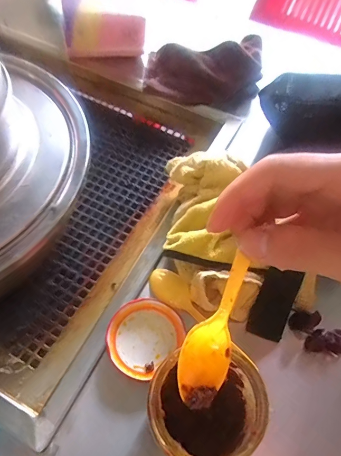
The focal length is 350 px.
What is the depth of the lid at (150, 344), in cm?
32.3
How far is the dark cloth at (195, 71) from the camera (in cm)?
49.5
